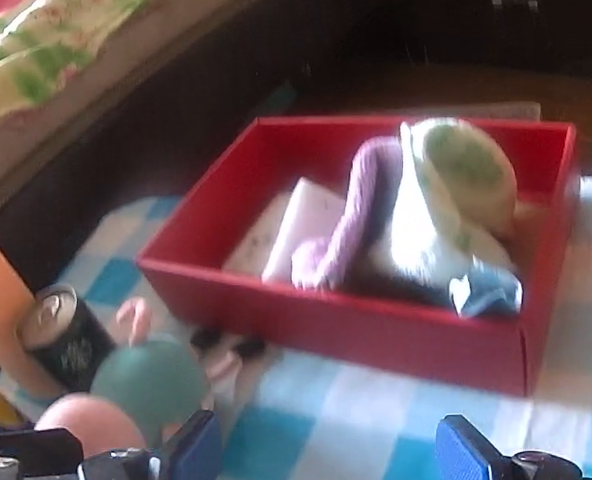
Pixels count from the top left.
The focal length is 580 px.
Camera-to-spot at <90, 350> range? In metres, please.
Around 0.374 metres
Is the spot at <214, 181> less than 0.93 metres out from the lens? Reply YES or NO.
YES
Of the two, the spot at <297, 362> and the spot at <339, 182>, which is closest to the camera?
The spot at <297, 362>
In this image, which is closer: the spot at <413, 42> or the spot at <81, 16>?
The spot at <81, 16>
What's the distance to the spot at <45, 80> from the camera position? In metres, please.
Around 0.620 metres
